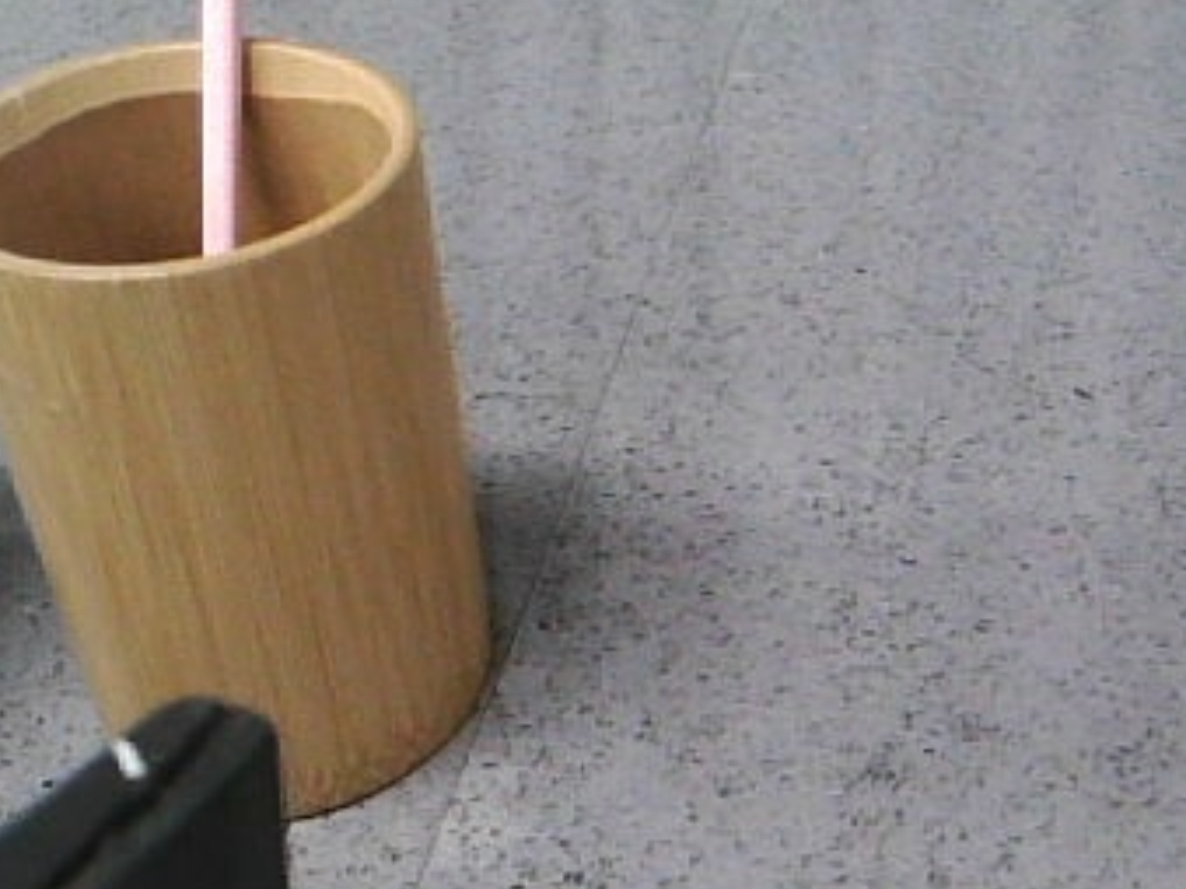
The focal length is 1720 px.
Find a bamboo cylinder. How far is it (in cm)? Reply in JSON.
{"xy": [236, 432], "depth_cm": 28.5}
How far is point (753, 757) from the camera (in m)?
0.35
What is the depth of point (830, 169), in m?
0.54
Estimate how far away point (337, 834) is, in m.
0.34
